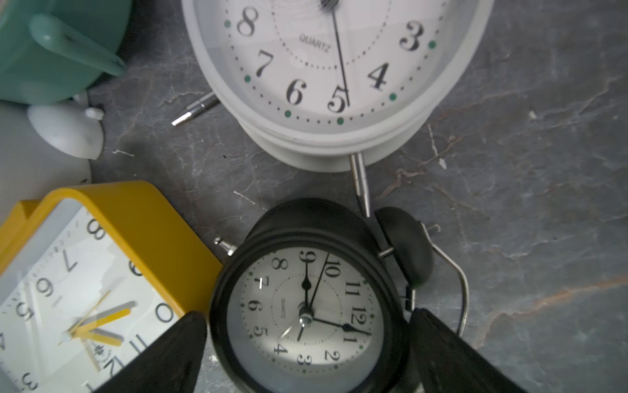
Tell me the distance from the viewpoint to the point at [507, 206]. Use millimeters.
around 118 millimetres

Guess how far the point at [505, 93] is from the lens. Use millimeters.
around 113 millimetres

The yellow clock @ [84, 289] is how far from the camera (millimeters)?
around 122 millimetres

